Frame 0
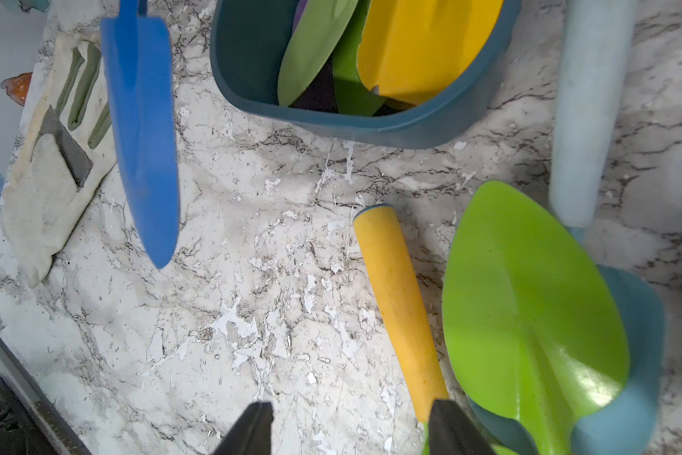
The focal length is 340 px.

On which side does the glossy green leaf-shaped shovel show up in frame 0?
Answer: right
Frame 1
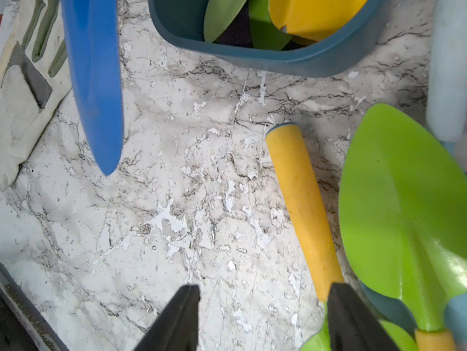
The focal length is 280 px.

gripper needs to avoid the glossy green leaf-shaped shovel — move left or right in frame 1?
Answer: left
